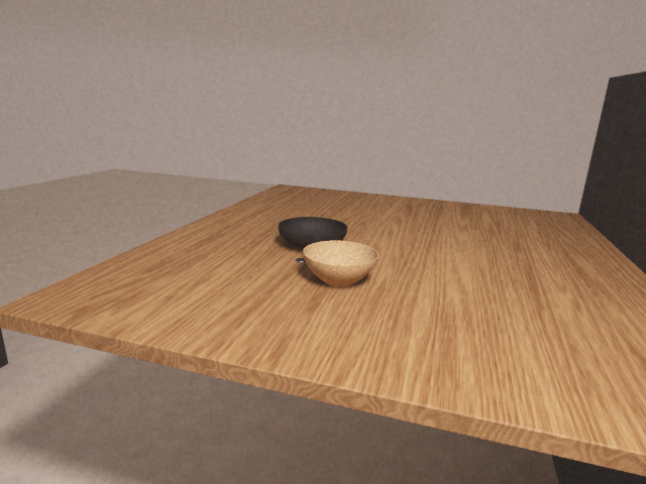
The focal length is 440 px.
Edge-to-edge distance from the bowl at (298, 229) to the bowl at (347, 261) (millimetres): 59
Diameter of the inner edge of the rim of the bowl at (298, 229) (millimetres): 163
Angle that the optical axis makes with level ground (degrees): 18
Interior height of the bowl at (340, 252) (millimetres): 60
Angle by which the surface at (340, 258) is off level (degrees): 50
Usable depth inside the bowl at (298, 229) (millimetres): 51
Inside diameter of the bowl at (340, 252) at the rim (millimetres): 144
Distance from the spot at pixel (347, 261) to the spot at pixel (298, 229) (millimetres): 246
